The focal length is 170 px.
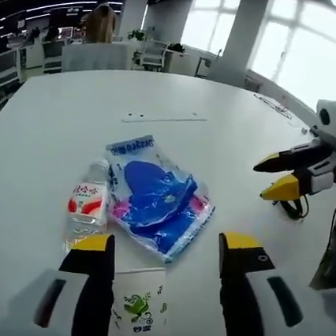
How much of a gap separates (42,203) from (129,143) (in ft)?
0.662

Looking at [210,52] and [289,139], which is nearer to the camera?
[289,139]

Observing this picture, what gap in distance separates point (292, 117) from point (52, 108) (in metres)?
1.844

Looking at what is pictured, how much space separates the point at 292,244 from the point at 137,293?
1.085ft

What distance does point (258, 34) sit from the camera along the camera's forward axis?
69.71 inches

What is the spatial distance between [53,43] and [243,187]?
2.750m

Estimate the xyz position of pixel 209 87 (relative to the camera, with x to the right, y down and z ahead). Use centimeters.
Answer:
(26.4, -51.0, 94.3)

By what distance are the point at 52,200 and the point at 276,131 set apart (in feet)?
2.993

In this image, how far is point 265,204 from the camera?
0.326m

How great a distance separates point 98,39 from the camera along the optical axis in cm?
172.1

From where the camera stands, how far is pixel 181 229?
0.701 feet

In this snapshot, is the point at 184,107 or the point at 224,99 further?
the point at 224,99

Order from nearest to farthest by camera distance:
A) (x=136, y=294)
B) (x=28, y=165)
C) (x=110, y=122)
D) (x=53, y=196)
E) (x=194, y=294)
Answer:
(x=136, y=294), (x=194, y=294), (x=53, y=196), (x=28, y=165), (x=110, y=122)

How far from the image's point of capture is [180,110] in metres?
0.556

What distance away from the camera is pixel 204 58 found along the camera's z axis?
2.562 metres

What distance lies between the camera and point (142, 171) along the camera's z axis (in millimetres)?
298

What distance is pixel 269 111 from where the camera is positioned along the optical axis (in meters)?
0.983

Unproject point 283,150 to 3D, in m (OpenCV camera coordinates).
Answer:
(0.483, -0.070, 0.570)

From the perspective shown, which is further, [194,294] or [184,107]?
[184,107]

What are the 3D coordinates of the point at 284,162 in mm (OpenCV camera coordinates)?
(177, -8, 208)

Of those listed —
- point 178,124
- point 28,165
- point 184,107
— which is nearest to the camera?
point 28,165

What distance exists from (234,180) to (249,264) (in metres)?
0.310

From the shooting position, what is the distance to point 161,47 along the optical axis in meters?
2.602
